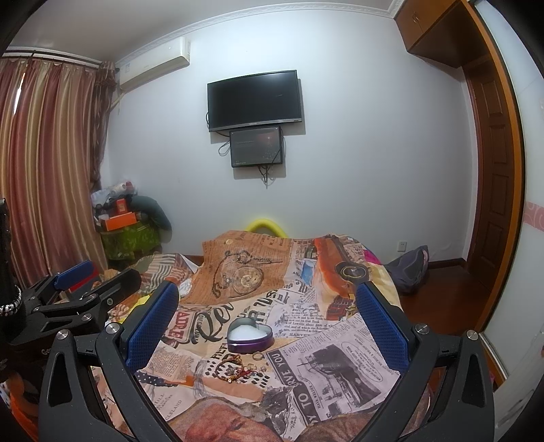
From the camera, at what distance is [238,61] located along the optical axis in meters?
1.376

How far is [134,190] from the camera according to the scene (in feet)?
5.415

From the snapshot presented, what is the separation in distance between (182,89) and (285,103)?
38.22 inches

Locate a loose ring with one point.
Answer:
(257, 356)

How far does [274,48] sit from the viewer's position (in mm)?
1295

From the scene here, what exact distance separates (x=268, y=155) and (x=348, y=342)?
1372 millimetres

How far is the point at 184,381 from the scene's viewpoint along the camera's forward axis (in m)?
0.281

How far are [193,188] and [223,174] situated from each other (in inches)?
11.94

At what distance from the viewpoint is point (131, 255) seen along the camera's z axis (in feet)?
4.846

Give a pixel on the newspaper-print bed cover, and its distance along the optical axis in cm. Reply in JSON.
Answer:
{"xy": [340, 340], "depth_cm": 38.7}

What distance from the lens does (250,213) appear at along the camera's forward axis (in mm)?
1722

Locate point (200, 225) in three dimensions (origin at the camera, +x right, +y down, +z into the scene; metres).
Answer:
(-0.579, 0.005, 1.826)

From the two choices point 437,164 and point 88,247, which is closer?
point 437,164

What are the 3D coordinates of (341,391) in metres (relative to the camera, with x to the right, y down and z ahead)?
(0.127, 0.275, 0.248)

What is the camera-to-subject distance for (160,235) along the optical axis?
6.345 feet

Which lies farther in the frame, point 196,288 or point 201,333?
point 196,288

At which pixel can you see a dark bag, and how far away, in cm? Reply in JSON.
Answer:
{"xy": [408, 269], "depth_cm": 129.0}

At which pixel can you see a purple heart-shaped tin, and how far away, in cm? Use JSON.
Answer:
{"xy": [250, 337], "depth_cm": 40.9}

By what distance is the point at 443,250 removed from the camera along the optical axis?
4.902ft

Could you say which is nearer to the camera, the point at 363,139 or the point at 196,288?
the point at 196,288

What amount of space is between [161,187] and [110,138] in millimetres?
997
